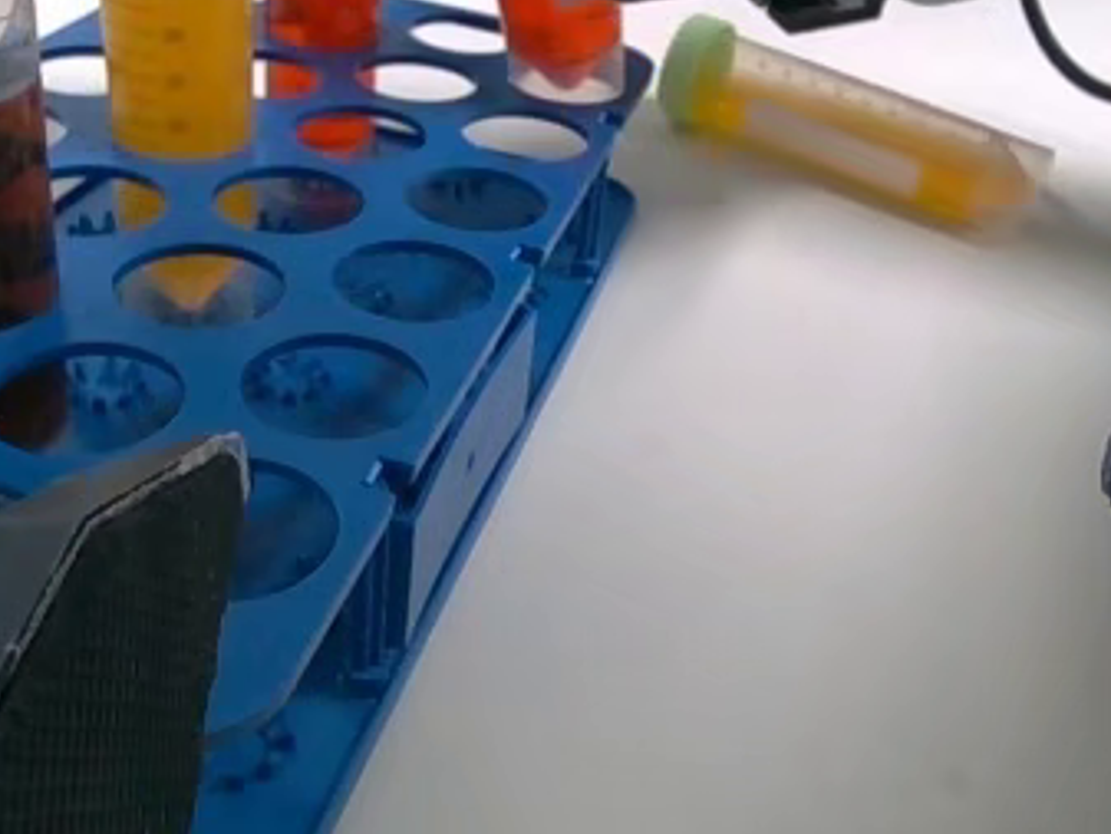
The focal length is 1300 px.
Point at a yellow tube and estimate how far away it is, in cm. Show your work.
Position in the image: (842, 130)
Edge pixels: (668, 62), (1026, 204)
Size in pixels = sqrt((1026 - 668)^2 + (204 - 62)^2) = 385 px
Physical size: about 11.8 cm
Depth = focal length * physical size / size in pixels = 1300 * 11.8 / 385 = 39.8 cm
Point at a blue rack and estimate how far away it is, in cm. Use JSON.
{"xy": [397, 271], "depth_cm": 24.3}
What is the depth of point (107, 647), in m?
0.075
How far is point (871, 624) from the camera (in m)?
0.241
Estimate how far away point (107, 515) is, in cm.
7.8
